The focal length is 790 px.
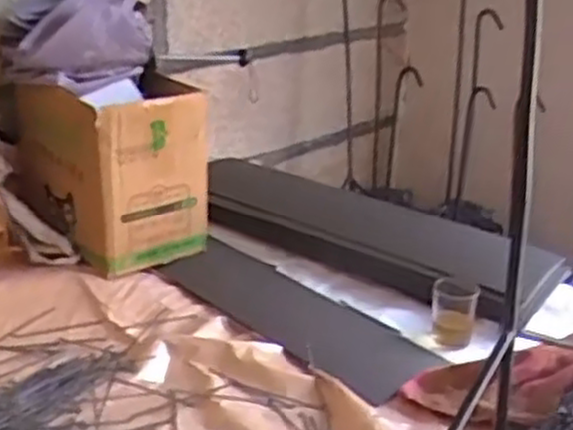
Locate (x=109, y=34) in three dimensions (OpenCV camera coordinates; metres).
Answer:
(-0.248, -0.253, 1.105)

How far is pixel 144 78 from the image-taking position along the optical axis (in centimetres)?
117.9

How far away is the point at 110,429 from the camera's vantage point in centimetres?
80.1

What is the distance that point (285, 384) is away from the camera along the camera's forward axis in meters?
0.886

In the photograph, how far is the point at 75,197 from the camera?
1.149 meters

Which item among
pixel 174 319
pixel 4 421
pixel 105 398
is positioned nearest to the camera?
pixel 4 421

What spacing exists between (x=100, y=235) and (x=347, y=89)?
956 millimetres

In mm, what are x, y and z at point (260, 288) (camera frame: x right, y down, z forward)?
(-40, 110, 1178)

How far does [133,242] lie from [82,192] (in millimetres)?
109

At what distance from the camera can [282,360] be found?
2.987 feet

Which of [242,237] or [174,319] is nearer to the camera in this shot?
[174,319]

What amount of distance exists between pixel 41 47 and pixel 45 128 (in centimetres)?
11.8

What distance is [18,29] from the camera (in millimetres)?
1106

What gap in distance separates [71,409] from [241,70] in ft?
2.656

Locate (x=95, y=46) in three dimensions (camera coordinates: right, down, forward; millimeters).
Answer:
(-269, -237, 1110)

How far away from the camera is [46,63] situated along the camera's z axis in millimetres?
1133

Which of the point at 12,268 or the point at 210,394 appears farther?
the point at 12,268

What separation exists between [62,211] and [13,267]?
12.3 cm

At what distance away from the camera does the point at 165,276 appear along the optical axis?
1.145m

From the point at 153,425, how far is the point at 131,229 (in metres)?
0.353

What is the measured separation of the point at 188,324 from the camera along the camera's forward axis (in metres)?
1.027

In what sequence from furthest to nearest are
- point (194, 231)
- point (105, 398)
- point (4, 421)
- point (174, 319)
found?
point (194, 231)
point (174, 319)
point (105, 398)
point (4, 421)

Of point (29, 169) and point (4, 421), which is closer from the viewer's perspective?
point (4, 421)
